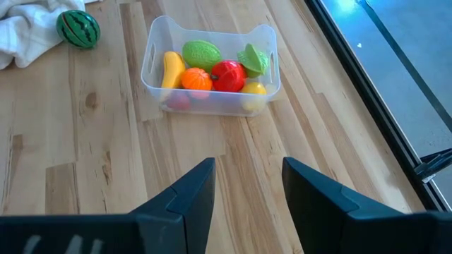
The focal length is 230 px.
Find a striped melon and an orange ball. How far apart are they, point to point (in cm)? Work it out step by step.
Striped melon: pixel (78, 25), depth ~ 38.5 cm
Orange ball: pixel (195, 78), depth ~ 36.8 cm
Difference across the image ~ 22.4 cm
Depth difference = 38.5 - 36.8 = 1.7 cm
Straight-line distance = sqrt(difference across the image**2 + depth difference**2) = sqrt(22.4**2 + 1.7**2) = 22.5 cm
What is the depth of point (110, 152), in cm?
34.5
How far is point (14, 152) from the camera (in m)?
0.330
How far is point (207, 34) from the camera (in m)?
0.410
